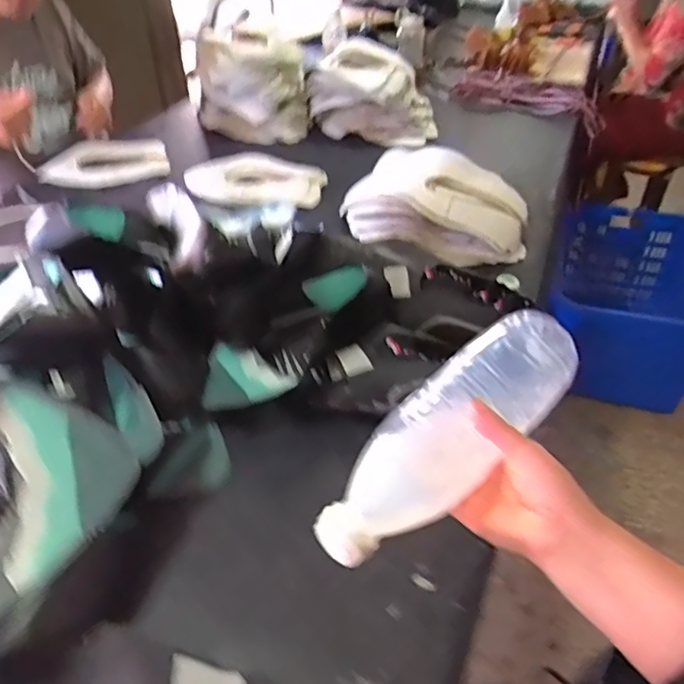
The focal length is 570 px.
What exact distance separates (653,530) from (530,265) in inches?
34.85

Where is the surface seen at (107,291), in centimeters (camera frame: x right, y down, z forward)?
(-24.5, -5.3, 59.5)

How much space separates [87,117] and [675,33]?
1.69m

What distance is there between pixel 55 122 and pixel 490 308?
1154mm

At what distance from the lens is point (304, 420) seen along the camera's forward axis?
0.65m

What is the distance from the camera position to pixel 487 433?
0.37 meters

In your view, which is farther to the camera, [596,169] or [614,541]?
[596,169]

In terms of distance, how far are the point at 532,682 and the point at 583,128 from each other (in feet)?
4.59

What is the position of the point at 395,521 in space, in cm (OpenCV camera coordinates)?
(3.4, 11.3, 35.8)

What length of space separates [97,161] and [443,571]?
1.10m

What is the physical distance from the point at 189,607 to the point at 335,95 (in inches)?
46.19

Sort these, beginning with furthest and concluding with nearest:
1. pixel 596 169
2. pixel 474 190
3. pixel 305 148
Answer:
pixel 596 169, pixel 305 148, pixel 474 190

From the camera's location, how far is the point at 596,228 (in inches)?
75.24

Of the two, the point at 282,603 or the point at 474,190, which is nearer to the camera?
the point at 282,603

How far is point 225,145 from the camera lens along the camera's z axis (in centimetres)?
141.3

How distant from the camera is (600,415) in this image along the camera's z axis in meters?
1.57

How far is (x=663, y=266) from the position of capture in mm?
1846

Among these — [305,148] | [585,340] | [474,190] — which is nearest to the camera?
[474,190]

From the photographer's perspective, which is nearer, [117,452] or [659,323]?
[117,452]

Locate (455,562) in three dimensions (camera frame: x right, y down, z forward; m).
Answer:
(0.102, 0.200, 0.516)

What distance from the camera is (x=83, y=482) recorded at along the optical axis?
1.503 feet

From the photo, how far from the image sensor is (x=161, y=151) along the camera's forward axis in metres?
1.29

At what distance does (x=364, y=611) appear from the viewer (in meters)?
0.49
